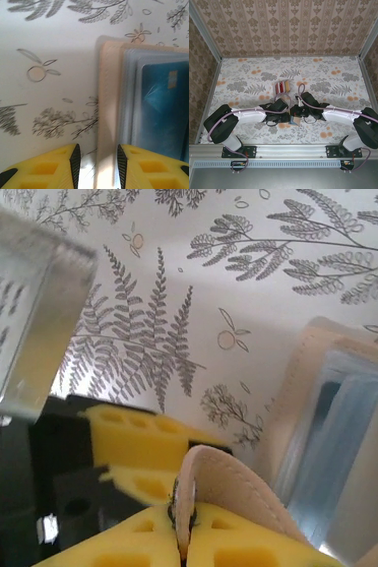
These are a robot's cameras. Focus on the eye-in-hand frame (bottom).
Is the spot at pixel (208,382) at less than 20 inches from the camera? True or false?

true

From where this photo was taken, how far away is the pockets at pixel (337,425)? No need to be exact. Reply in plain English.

The camera sees the pockets at pixel (337,425) at a depth of 5 inches.

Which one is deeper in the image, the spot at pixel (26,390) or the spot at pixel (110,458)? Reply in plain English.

Between the spot at pixel (110,458) and the spot at pixel (26,390), the greater distance from the camera belongs to the spot at pixel (110,458).

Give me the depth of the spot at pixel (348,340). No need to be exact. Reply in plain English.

In camera coordinates, the spot at pixel (348,340) has a depth of 5 inches.

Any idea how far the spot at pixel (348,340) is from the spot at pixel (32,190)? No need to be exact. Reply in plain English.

Measured point to point, the spot at pixel (348,340) and the spot at pixel (32,190) are 9 inches apart.

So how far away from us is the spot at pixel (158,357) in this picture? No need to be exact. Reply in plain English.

Relative to the camera, the spot at pixel (158,357) sits at a depth of 8 inches.

